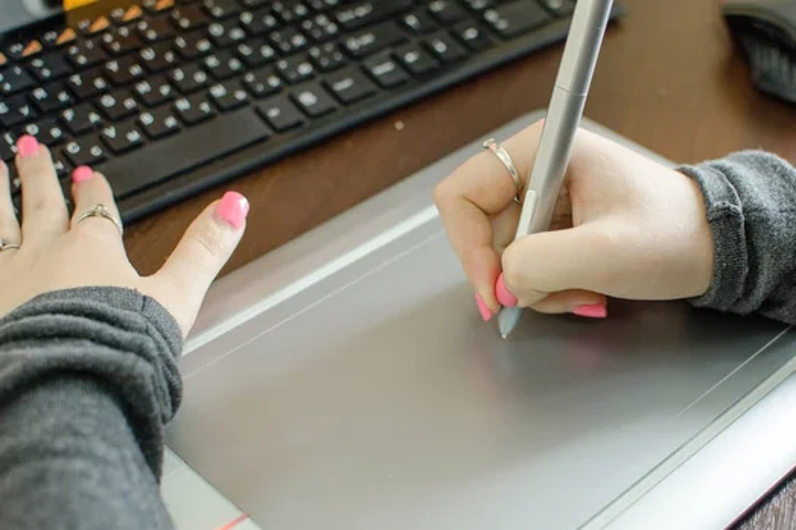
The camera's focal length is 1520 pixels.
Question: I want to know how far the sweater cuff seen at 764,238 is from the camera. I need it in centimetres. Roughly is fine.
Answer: About 55 cm from the camera.

